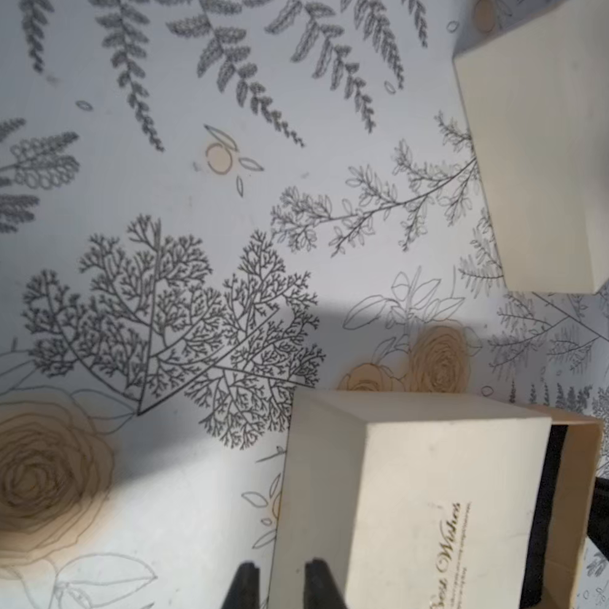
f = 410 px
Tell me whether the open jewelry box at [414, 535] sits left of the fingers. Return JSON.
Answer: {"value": false}
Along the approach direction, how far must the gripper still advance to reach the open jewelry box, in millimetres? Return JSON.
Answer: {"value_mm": 21}
